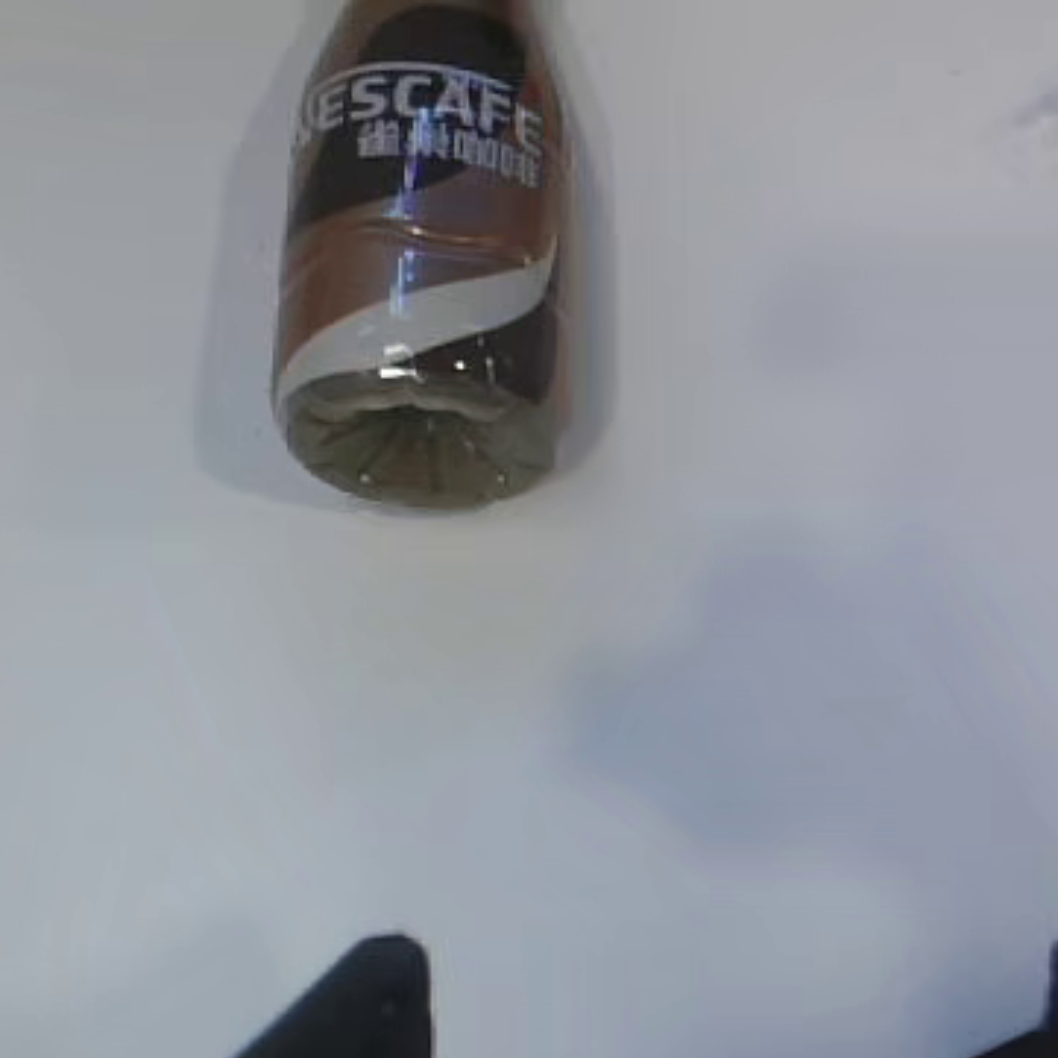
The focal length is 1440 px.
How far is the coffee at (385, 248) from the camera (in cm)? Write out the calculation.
Physical span ≈ 5.2 cm
Endpoints: (285, 242), (560, 261)
Apparent span = √((560 - 285)² + (261 - 242)²) = 276 px
Distance from the camera = focal length · physical span / apparent span = 1440 · 5.2 / 276 = 27.1 cm
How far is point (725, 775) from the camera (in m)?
0.31
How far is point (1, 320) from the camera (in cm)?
31.9
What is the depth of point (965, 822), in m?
0.31
